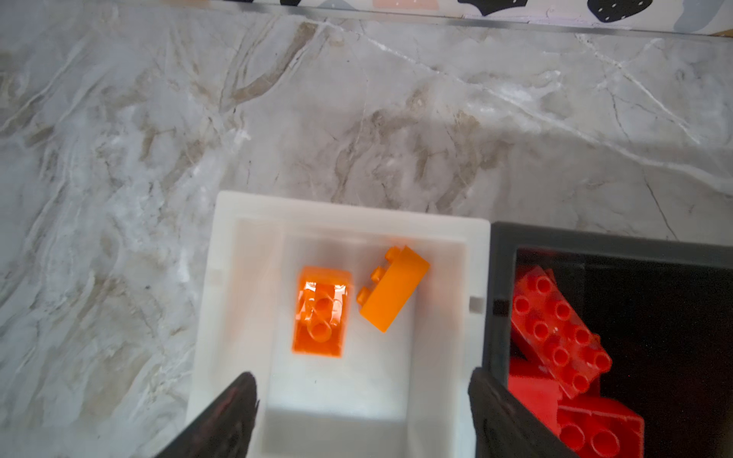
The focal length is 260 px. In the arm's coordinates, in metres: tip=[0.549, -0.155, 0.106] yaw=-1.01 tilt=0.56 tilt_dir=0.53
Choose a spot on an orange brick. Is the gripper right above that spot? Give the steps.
Orange brick: pixel (398, 280)
Where the gripper would land: (356, 330)
Offset right in the picture: about 0.025 m
Offset up in the picture: about 0.034 m
Picture right, in the arm's axes = (cos(yaw), sin(yaw)) = (cos(-1.01), sin(-1.01)) = (0.532, -0.847)
Picture up, in the arm's axes = (-sin(yaw), cos(yaw)) = (0.847, 0.532)
Move = offset right * picture right + offset up * picture up = 0.025 * (0.532, -0.847) + 0.034 * (0.847, 0.532) = (0.042, -0.003) m
Target = tip + move = (0.549, -0.155) + (0.042, -0.003) = (0.591, -0.158) m
Distance to move = sqrt(0.042^2 + (-0.003)^2) = 0.042 m
Lined up (within 0.02 m)? 0.042 >= 0.02, so no
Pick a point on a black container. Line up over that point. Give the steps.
Black container: pixel (647, 291)
Where the gripper would land: (356, 330)
Offset right in the picture: about 0.165 m
Offset up in the picture: about 0.028 m
Picture right, in the arm's axes = (cos(yaw), sin(yaw)) = (cos(-1.01), sin(-1.01)) = (0.532, -0.847)
Picture up, in the arm's axes = (-sin(yaw), cos(yaw)) = (0.847, 0.532)
Move = offset right * picture right + offset up * picture up = 0.165 * (0.532, -0.847) + 0.028 * (0.847, 0.532) = (0.111, -0.125) m
Target = tip + move = (0.549, -0.155) + (0.111, -0.125) = (0.660, -0.280) m
Distance to move = sqrt(0.111^2 + (-0.125)^2) = 0.167 m
Lined up before the move (within 0.02 m)? 0.167 >= 0.02, so no
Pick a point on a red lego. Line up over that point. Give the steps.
Red lego: pixel (553, 337)
Where the gripper would land: (356, 330)
Offset right in the picture: about 0.109 m
Offset up in the picture: about 0.005 m, after correcting for the viewing angle (in raw pixels, the point is below the landing spot)
Picture right, in the arm's axes = (cos(yaw), sin(yaw)) = (cos(-1.01), sin(-1.01)) = (0.532, -0.847)
Picture up, in the arm's axes = (-sin(yaw), cos(yaw)) = (0.847, 0.532)
Move = offset right * picture right + offset up * picture up = 0.109 * (0.532, -0.847) + 0.005 * (0.847, 0.532) = (0.062, -0.090) m
Target = tip + move = (0.549, -0.155) + (0.062, -0.090) = (0.611, -0.245) m
Distance to move = sqrt(0.062^2 + (-0.090)^2) = 0.109 m
Lined up before the move (within 0.02 m)? 0.109 >= 0.02, so no
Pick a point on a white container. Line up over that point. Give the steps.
White container: pixel (380, 403)
Where the gripper would land: (356, 330)
Offset right in the picture: about 0.017 m
Offset up in the picture: about -0.047 m
Picture right, in the arm's axes = (cos(yaw), sin(yaw)) = (cos(-1.01), sin(-1.01)) = (0.532, -0.847)
Picture up, in the arm's axes = (-sin(yaw), cos(yaw)) = (0.847, 0.532)
Move = offset right * picture right + offset up * picture up = 0.017 * (0.532, -0.847) + (-0.047) * (0.847, 0.532) = (-0.031, -0.039) m
Target = tip + move = (0.549, -0.155) + (-0.031, -0.039) = (0.518, -0.194) m
Distance to move = sqrt((-0.031)^2 + (-0.039)^2) = 0.050 m
Lined up before the move (within 0.02 m)? 0.050 >= 0.02, so no
